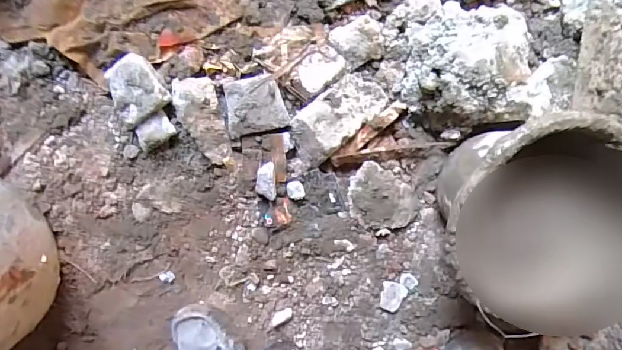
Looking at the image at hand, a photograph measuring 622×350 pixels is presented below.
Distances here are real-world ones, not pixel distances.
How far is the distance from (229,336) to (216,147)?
0.27m

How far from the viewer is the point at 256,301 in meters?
0.65

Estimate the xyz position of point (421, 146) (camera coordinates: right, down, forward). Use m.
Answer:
(0.161, -0.042, 0.629)

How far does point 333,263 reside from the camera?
2.140ft

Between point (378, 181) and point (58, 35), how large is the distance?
0.46m

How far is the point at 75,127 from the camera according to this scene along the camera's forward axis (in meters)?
0.57

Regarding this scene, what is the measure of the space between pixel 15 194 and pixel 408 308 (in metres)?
0.57

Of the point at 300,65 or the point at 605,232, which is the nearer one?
the point at 605,232

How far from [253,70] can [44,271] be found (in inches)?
14.62

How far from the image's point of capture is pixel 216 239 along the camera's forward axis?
623mm

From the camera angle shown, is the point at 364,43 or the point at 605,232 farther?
the point at 364,43

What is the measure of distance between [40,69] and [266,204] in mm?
342

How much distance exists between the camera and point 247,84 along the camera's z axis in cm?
57.1

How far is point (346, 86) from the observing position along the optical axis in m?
0.61

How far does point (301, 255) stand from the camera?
0.64 metres

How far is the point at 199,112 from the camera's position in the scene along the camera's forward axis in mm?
561

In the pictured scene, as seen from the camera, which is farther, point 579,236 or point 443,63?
point 443,63

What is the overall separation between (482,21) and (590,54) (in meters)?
0.17

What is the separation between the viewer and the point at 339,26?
24.25 inches

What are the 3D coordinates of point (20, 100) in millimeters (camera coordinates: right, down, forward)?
(-378, -97, 562)

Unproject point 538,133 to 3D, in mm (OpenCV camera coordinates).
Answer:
(242, -44, 459)
